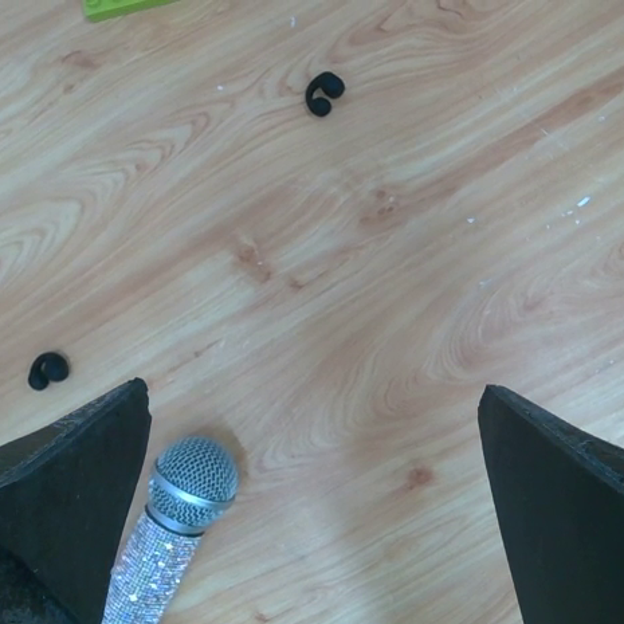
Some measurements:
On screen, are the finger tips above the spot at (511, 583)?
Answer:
Yes.
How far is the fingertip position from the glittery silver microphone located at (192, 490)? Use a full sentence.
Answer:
The separation between the fingertips and the glittery silver microphone located at (192, 490) measures 19.3 centimetres.
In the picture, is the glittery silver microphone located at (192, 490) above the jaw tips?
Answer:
No.
